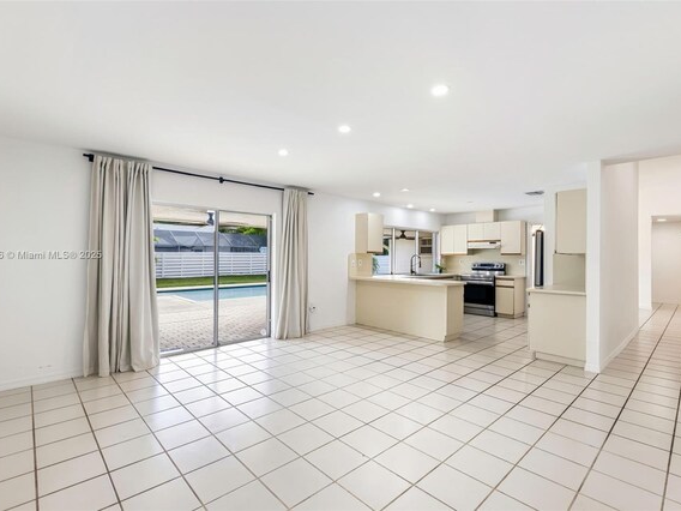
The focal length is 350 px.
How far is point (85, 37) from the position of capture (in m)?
1.82

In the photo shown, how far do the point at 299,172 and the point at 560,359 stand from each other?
424 centimetres

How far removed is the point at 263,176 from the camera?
5.12 metres

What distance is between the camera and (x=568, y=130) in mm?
3158

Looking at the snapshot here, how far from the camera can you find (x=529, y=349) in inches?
190

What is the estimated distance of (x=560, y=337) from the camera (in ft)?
14.8

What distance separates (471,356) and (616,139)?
297 centimetres

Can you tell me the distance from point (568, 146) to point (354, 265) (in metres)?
4.10

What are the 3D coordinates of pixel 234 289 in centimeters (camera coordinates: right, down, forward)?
(-269, 86, 864)

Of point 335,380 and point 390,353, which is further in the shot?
point 390,353

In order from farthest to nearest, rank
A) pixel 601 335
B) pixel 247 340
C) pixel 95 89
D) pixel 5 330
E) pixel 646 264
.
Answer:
pixel 646 264 → pixel 247 340 → pixel 601 335 → pixel 5 330 → pixel 95 89

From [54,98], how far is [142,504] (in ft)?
9.30

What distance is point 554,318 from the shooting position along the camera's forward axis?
459 centimetres

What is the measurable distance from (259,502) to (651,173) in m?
8.00

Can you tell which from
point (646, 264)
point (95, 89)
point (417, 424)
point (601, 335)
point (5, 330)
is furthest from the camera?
point (646, 264)

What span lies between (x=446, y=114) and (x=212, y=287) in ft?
12.9

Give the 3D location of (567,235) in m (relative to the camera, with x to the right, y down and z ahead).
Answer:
(2.98, -0.26, 4.63)

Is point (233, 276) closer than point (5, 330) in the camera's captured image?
No

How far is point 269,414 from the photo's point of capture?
296 centimetres

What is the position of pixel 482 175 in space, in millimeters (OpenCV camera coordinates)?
(2013, -1135, 4972)

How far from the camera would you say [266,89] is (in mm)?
2374

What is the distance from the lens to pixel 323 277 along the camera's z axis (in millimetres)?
6357
